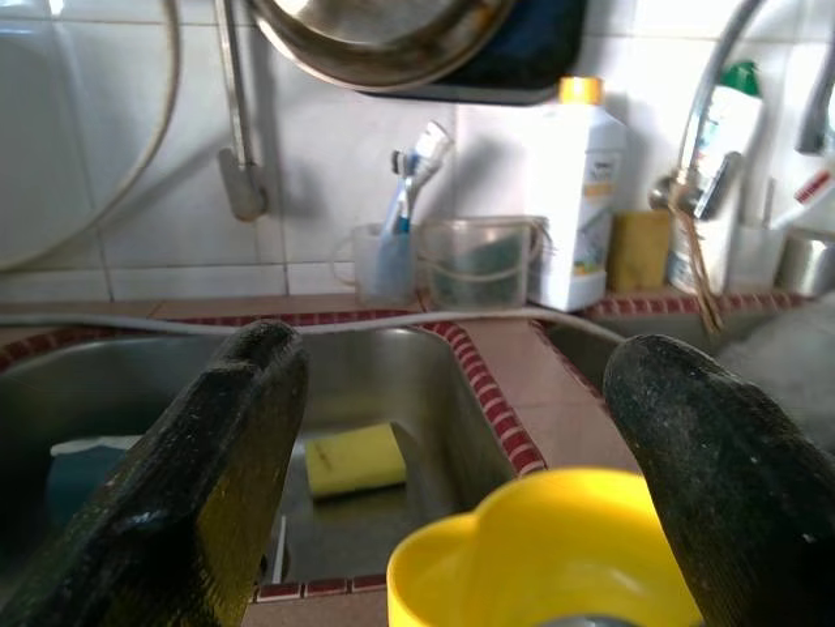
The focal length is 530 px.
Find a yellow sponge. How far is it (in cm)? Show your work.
Location: (355, 460)
Opposite edges: (306, 470), (400, 452)
Span in the image = √((400 − 306)² + (470 − 452)²) = 96 px
True span ≈ 9.3 cm
Distance = focal length × true span ÷ span in the image = 530 × 9.3 ÷ 96 = 51.3 cm
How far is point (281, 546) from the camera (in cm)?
45.4
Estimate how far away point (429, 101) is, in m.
0.551
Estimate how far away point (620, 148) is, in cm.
51.7
